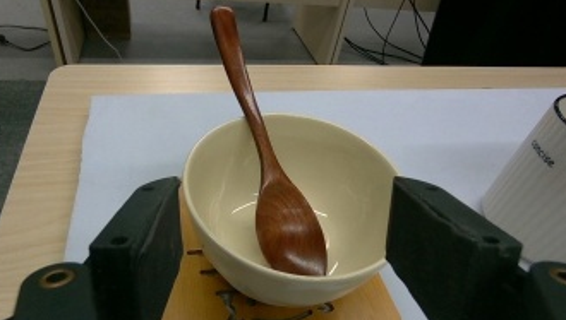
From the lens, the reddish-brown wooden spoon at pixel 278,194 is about 21.9 cm away.
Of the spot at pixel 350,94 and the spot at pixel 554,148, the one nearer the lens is the spot at pixel 554,148.
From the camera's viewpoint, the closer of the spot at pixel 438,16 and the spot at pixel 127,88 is the spot at pixel 127,88.
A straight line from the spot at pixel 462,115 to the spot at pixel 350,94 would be 12.3 cm long.
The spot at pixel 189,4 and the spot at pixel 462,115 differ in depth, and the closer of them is the spot at pixel 462,115.
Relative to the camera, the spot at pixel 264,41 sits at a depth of 209.0 cm.
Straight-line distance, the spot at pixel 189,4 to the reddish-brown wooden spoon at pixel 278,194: 238.1 cm.
